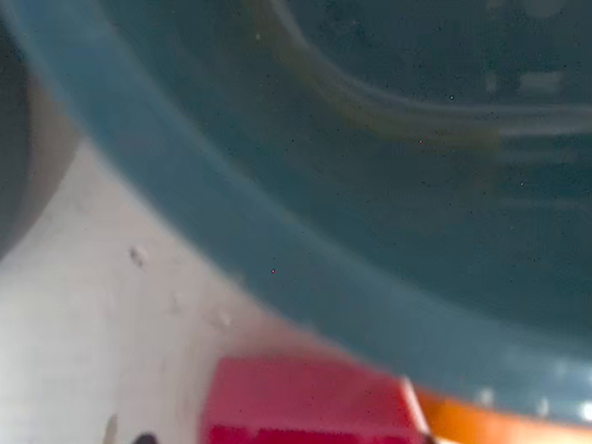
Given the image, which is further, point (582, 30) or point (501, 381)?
point (582, 30)

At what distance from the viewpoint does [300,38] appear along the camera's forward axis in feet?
0.305

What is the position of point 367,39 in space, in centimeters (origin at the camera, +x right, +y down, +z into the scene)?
(1.2, -2.9, 9.4)

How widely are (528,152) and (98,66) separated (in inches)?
3.02

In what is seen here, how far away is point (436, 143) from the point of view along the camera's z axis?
0.306 feet

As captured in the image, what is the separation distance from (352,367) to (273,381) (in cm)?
1.4

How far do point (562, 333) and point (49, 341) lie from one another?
0.095m

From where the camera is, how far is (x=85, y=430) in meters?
0.112

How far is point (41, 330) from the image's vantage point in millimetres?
108

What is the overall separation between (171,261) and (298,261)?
72 millimetres

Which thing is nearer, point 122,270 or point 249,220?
point 249,220

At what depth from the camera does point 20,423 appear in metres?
0.111

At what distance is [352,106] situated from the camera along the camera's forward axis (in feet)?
0.306

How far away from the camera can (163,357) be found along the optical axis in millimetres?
109

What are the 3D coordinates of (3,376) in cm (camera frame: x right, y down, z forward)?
(-5.5, 2.6, 11.0)

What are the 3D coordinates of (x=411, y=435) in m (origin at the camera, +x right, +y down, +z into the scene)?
(0.016, 0.027, 0.087)

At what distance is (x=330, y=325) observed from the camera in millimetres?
38

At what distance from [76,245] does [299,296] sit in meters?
0.078

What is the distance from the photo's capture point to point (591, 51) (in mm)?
95
